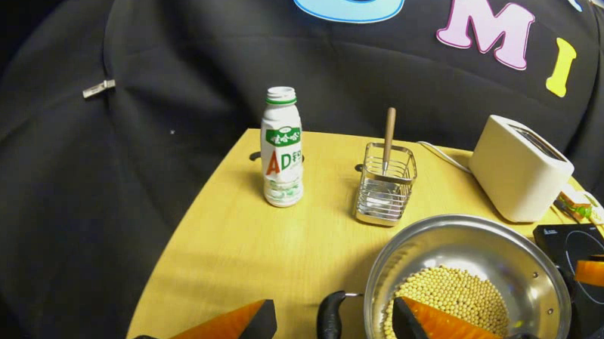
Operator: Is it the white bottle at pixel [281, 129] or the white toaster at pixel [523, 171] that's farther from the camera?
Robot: white toaster
